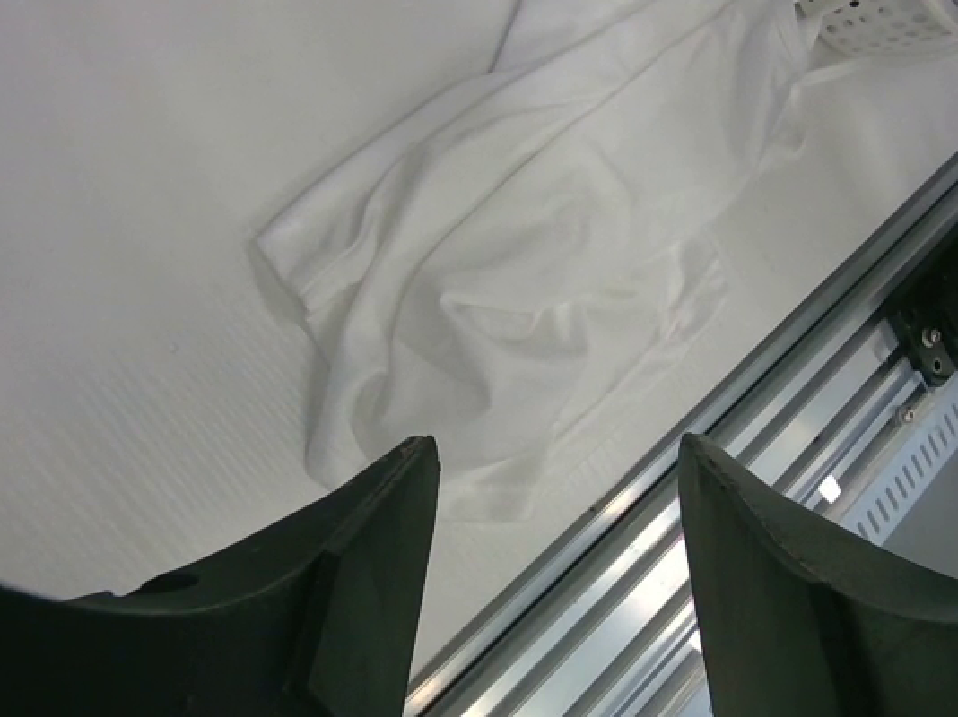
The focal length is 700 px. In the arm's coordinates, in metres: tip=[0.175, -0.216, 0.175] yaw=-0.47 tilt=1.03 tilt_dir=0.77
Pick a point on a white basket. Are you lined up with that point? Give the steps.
White basket: at (887, 11)
Where the gripper would land if it went straight down: (377, 436)
Gap right in the image ~ 0.246 m
Gap up in the image ~ 0.217 m
Image right, in the arm's axes = (cos(yaw), sin(yaw)) = (cos(-0.47), sin(-0.47)) = (0.892, -0.453)
Image up, in the arm's axes = (-sin(yaw), cos(yaw)) = (0.453, 0.892)
Move = gap right * image right + gap up * image up = 0.246 * (0.892, -0.453) + 0.217 * (0.453, 0.892) = (0.318, 0.082) m
Goal = tip + move = (0.175, -0.216) + (0.318, 0.082) = (0.493, -0.134) m
Length of the move = sqrt(0.318**2 + 0.082**2) = 0.328 m
Lined up (within 0.02 m)? 0.328 >= 0.02, so no
